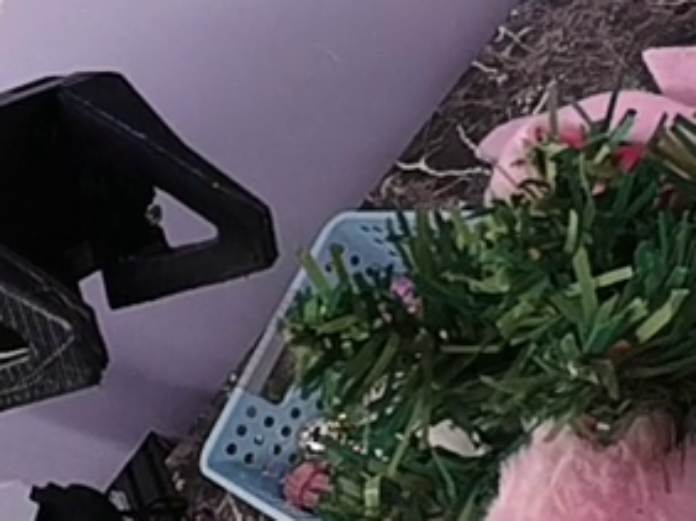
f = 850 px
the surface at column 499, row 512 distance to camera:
13.0 cm
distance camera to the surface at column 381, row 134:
81.5 cm
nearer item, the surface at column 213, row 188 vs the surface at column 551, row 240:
The surface at column 551, row 240
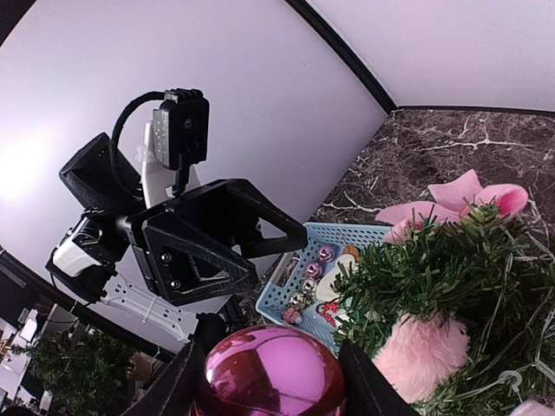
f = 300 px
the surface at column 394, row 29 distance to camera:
54.1 cm
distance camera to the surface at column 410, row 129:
66.0 cm
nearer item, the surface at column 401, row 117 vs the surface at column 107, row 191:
The surface at column 107, row 191
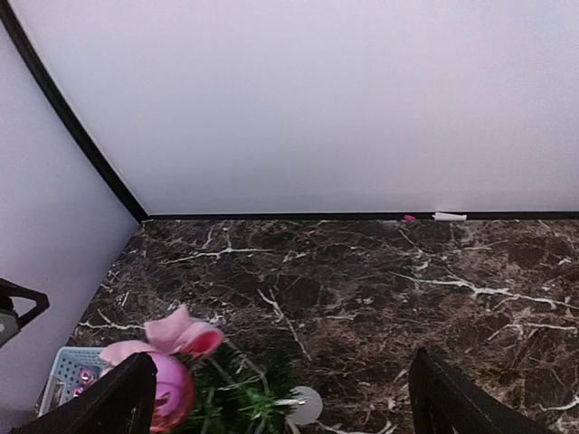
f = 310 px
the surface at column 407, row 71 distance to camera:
38.4 cm
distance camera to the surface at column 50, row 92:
58.0 cm
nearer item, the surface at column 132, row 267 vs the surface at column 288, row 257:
The surface at column 288, row 257
